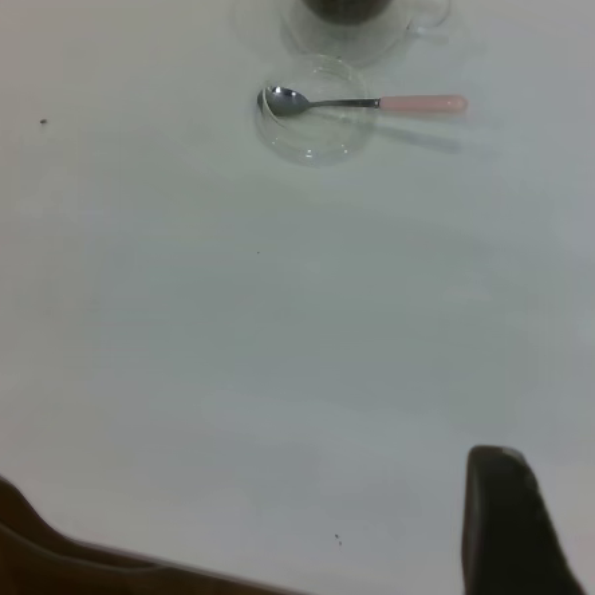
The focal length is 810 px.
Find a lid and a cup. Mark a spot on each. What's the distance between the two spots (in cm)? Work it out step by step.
Lid: pixel (322, 136), depth ≈ 58.1 cm
Cup: pixel (351, 24), depth ≈ 57.7 cm
Difference across the image ≈ 8.0 cm
Depth difference = 58.1 − 57.7 = 0.4 cm
Total distance = √(difference across the image² + depth difference²) = √(8.0² + 0.4²) = 8.0 cm
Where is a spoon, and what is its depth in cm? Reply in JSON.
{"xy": [286, 102], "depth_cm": 58.9}
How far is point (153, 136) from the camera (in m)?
0.577
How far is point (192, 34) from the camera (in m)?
0.623
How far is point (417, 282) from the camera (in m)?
0.527
